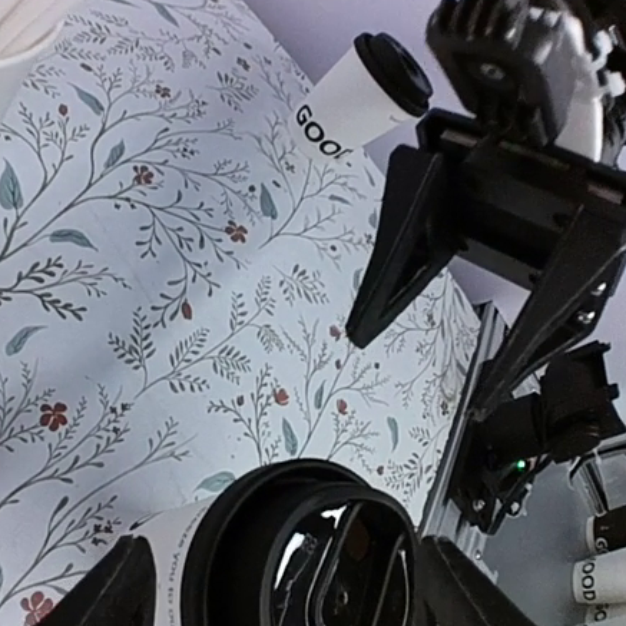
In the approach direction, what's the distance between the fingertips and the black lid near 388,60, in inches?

around 13.5 in

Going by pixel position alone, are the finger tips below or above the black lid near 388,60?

below

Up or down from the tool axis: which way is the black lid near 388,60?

up

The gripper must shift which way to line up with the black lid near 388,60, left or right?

right

